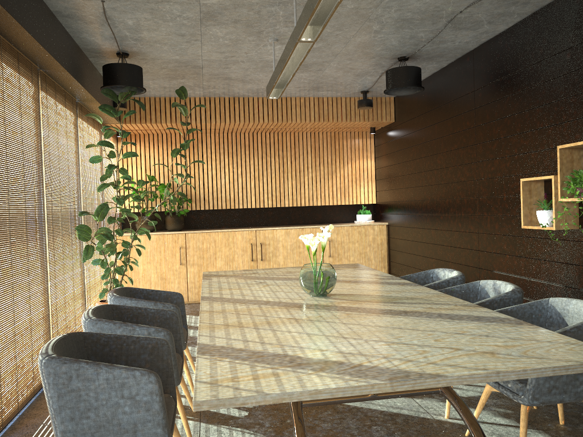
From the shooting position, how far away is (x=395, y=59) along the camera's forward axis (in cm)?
656

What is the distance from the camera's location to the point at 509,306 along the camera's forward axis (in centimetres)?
353

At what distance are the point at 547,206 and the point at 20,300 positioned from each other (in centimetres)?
477

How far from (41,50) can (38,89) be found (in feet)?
2.01

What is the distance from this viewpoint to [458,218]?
6774mm

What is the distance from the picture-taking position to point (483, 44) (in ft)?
19.7

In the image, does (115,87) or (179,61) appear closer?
(115,87)

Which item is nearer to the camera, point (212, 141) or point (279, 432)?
point (279, 432)

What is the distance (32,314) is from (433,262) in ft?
17.7

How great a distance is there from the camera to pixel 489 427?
11.8 feet

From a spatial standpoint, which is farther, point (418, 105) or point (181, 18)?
point (418, 105)

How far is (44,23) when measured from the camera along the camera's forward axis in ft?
14.4

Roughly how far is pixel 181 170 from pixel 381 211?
391 cm

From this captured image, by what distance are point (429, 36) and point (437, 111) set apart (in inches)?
67.9

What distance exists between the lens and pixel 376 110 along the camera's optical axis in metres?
8.81

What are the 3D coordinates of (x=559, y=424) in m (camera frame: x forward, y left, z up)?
(3.61, -1.92, -1.47)

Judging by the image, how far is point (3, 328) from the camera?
3.86 metres

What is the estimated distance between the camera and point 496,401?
4.06 m

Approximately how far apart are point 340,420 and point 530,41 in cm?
414

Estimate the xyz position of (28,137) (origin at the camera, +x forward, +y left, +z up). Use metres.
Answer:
(4.59, 2.39, 0.73)

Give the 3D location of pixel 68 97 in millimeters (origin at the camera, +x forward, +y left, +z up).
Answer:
(5977, 2645, 1432)

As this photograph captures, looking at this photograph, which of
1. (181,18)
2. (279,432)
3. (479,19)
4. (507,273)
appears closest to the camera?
(279,432)

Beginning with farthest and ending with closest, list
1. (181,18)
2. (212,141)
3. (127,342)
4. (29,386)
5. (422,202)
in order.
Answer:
(212,141) > (422,202) > (181,18) > (29,386) > (127,342)
